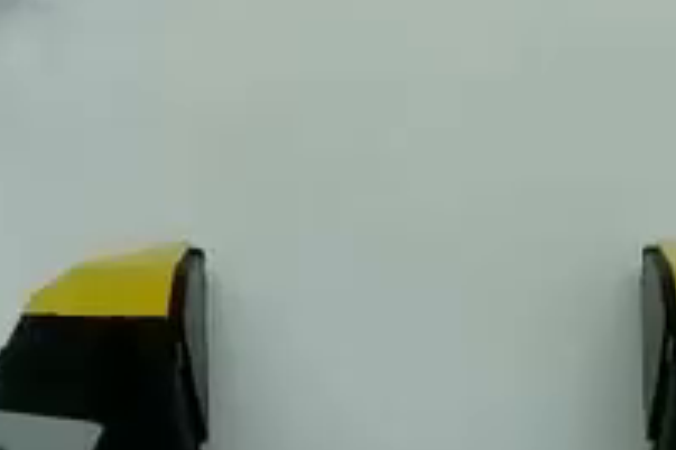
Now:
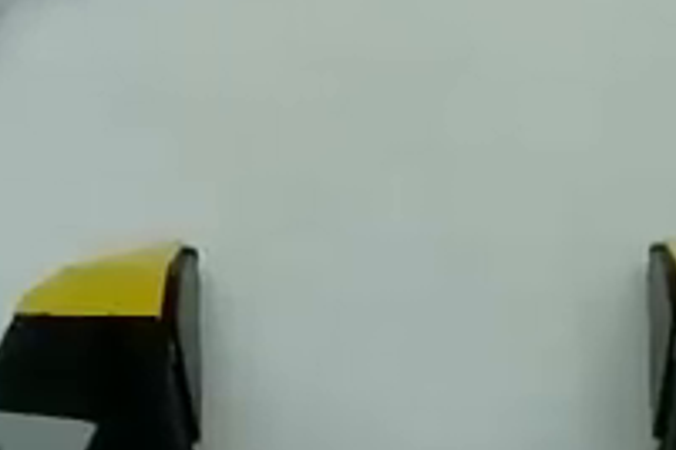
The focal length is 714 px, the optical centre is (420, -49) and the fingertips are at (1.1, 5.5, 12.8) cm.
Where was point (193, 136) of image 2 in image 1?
[156, 148]
